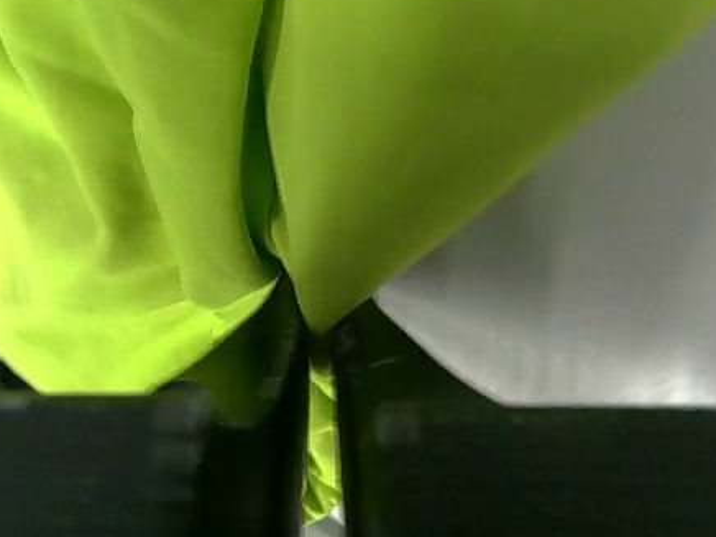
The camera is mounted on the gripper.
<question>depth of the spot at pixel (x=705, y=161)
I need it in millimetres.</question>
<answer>106 mm</answer>
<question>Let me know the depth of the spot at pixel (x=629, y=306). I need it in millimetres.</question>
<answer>123 mm</answer>
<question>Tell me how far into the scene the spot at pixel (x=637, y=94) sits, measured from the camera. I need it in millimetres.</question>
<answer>115 mm</answer>
